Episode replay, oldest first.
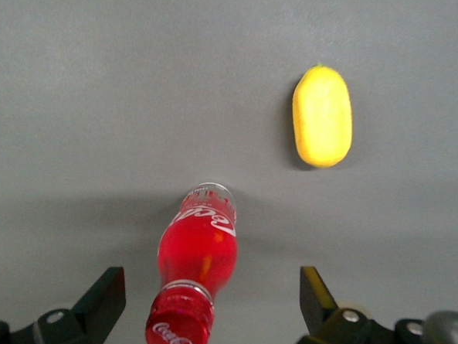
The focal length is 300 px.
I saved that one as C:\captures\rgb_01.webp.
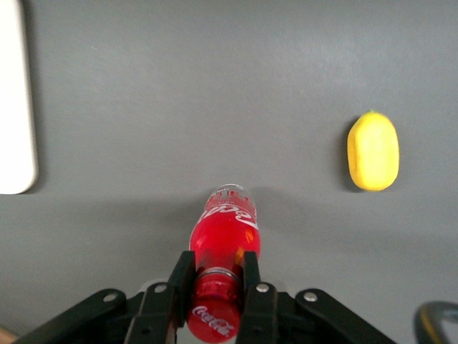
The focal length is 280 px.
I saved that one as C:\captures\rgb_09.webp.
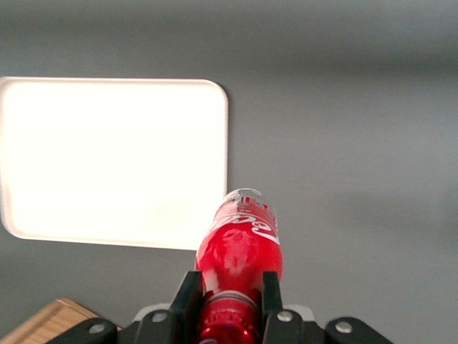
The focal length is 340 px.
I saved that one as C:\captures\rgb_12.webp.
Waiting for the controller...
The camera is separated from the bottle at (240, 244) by 17 cm.
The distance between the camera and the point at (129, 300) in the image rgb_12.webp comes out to 58 cm.
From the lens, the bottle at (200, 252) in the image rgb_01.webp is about 16 cm away.
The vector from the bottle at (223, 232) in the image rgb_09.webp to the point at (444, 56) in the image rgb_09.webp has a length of 33 cm.
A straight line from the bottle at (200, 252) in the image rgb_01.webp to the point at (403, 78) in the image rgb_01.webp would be 25 cm long.
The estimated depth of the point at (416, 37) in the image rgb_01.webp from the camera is 27 cm.
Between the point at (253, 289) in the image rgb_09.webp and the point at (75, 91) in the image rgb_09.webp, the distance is 35 cm.
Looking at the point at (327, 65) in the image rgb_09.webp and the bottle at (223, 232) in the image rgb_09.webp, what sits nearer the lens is the bottle at (223, 232) in the image rgb_09.webp.
